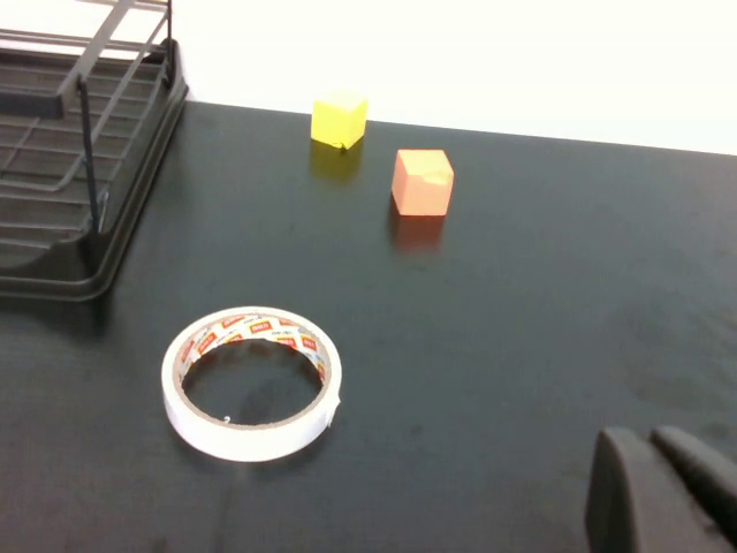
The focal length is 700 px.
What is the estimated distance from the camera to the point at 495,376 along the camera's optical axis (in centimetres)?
42.9

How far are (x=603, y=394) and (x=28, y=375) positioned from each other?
0.332 meters

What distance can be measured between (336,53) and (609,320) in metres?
0.343

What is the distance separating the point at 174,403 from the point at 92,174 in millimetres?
148

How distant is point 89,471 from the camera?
34.0cm

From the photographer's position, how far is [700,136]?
0.713 meters

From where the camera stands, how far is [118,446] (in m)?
0.353

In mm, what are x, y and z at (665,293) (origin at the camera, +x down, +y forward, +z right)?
(1, 520, 220)

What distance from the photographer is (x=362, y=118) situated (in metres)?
0.615

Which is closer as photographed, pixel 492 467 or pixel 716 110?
pixel 492 467

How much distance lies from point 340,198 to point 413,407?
21.0cm

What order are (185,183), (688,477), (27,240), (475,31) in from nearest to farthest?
1. (688,477)
2. (27,240)
3. (185,183)
4. (475,31)

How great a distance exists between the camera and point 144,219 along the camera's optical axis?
0.493 metres

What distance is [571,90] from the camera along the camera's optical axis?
67.4cm

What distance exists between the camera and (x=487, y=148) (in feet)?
2.126

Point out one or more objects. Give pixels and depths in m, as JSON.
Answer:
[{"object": "orange cube", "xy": [423, 180], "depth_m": 0.529}, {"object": "yellow cube", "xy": [340, 119], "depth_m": 0.594}]

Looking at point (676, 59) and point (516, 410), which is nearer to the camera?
point (516, 410)

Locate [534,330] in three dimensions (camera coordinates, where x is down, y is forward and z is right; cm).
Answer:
(2.6, 46.7, 11.2)
